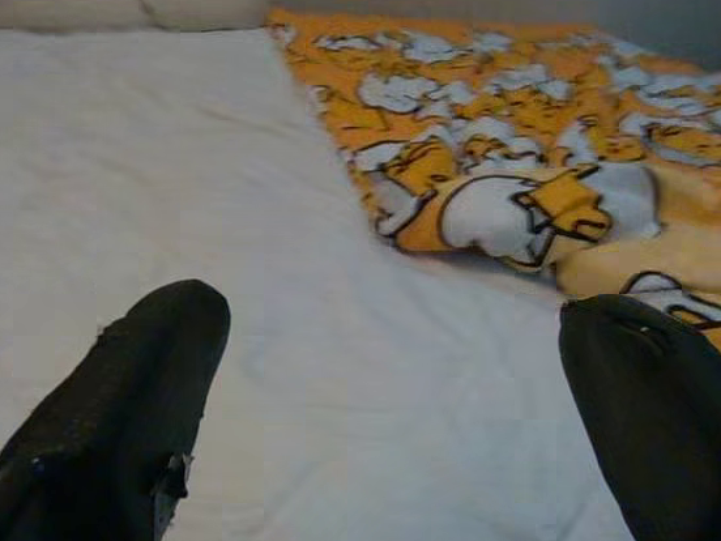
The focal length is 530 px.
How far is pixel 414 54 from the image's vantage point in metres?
1.026

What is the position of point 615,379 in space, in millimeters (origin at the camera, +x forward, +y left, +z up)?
(83, -39, -17)

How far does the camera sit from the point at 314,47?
101.9cm

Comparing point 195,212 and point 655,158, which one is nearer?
point 195,212

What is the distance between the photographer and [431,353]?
0.403 meters

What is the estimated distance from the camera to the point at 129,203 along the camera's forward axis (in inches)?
21.46

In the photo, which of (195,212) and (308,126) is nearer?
(195,212)

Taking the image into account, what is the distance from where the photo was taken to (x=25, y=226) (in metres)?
0.498

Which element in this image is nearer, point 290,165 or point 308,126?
point 290,165

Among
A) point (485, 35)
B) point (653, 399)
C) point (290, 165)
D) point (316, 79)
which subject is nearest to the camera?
point (653, 399)

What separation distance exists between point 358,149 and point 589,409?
0.603 metres

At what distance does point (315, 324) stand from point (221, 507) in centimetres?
15.5

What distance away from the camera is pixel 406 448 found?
341 millimetres

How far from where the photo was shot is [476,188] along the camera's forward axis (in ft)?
1.604

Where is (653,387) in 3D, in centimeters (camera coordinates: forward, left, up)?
(7.4, -4.0, -1.6)

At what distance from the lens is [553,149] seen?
0.658 m

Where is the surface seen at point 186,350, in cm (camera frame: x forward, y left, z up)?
(8.0, 2.6, -1.2)

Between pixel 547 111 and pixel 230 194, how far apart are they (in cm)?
51.2

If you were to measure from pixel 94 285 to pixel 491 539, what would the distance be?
0.355m

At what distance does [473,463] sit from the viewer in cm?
34.0

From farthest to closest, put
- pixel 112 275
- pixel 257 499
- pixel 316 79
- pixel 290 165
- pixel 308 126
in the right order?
pixel 316 79 > pixel 308 126 > pixel 290 165 > pixel 112 275 > pixel 257 499

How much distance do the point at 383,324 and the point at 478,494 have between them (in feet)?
0.477

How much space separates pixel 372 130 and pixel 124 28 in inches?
26.10
